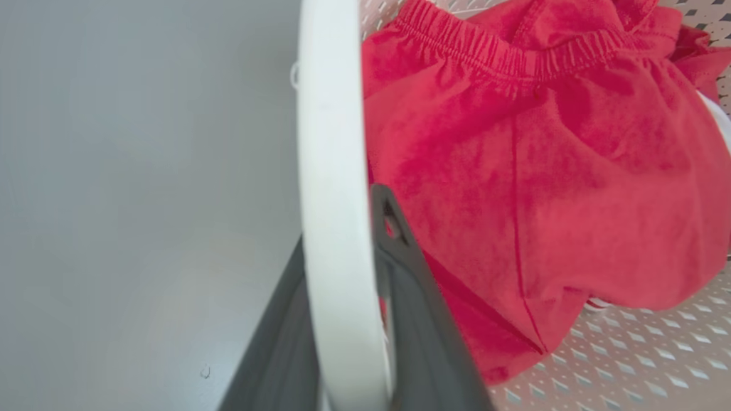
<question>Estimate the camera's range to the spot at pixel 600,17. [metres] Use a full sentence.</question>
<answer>Relative to the camera, the spot at pixel 600,17 sits at a depth of 0.156 metres.</answer>
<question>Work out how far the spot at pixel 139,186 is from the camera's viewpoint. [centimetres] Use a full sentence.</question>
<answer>The spot at pixel 139,186 lies at roughly 21.6 centimetres from the camera.</answer>
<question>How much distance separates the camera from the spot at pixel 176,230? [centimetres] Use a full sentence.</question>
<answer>Measured from the camera, the spot at pixel 176,230 is 22.1 centimetres away.</answer>
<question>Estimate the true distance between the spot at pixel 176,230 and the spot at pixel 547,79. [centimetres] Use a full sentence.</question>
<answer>In the real scene, the spot at pixel 176,230 and the spot at pixel 547,79 are separated by 22.8 centimetres, point to point.</answer>
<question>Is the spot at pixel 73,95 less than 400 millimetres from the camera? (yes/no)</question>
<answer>Yes.</answer>
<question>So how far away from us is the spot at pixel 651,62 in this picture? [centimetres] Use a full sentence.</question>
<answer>The distance from the camera to the spot at pixel 651,62 is 15.2 centimetres.</answer>
